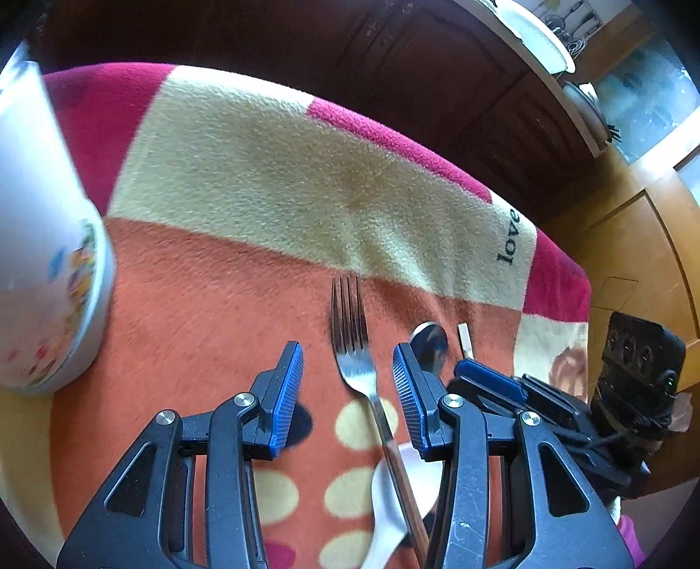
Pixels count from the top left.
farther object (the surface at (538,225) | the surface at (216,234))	surface at (538,225)
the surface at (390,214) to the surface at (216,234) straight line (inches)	4.2
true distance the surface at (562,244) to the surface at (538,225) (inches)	6.0
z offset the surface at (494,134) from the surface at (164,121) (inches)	24.2
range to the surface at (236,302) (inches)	5.1
